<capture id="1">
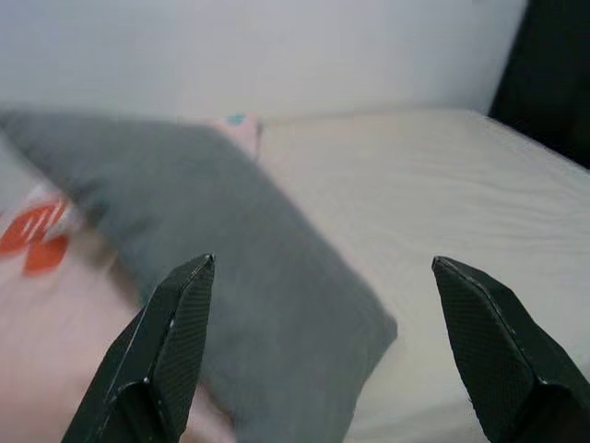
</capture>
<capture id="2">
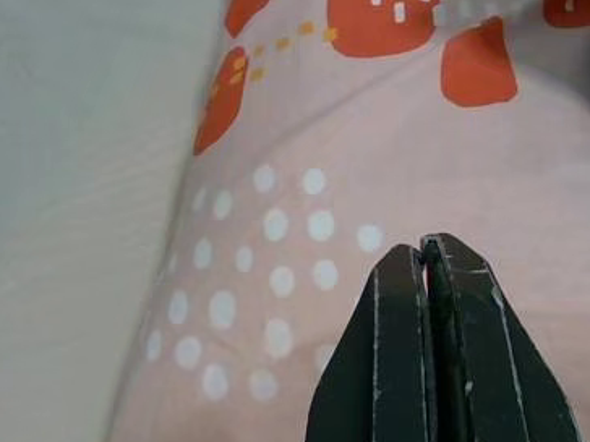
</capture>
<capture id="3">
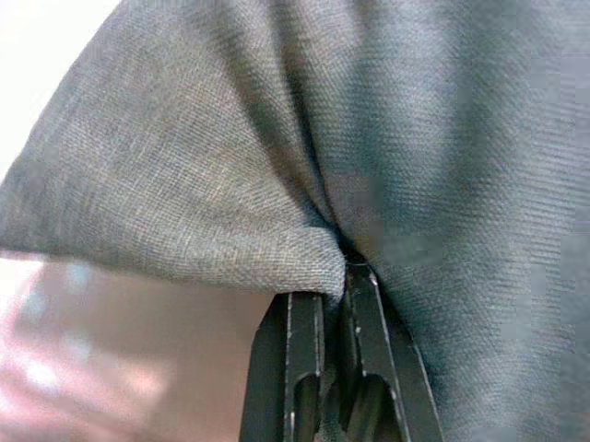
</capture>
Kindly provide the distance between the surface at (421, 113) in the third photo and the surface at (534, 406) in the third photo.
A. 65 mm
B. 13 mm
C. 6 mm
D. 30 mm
A

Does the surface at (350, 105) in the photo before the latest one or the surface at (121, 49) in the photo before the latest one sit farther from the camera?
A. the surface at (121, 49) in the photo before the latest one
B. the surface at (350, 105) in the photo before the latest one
A

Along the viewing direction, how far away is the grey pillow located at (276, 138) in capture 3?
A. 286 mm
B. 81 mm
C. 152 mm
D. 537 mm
B

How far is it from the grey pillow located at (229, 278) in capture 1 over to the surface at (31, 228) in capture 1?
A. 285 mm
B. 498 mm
A

